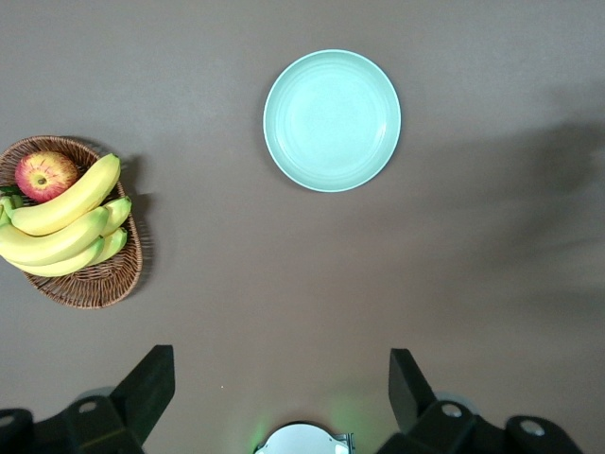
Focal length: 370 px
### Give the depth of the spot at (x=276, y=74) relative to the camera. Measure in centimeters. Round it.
53

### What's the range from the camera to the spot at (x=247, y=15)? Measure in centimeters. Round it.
51

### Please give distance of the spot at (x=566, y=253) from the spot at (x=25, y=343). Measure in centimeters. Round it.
97

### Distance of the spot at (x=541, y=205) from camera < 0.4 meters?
no

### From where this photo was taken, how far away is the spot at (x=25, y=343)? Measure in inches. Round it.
26

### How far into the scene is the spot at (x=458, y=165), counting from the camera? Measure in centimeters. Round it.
57

